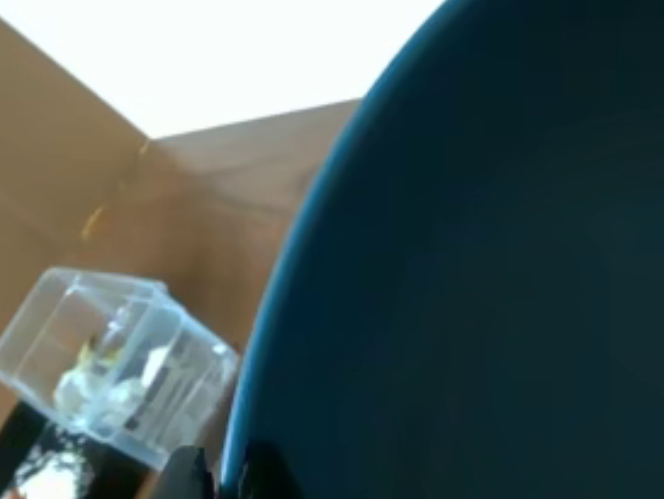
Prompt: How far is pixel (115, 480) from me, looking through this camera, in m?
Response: about 0.655 meters

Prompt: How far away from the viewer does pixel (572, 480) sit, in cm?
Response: about 14.9 centimeters

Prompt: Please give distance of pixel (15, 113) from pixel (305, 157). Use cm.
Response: about 54.5 centimeters

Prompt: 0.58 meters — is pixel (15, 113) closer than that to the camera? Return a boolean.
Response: false

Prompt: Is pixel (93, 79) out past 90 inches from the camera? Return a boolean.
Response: false

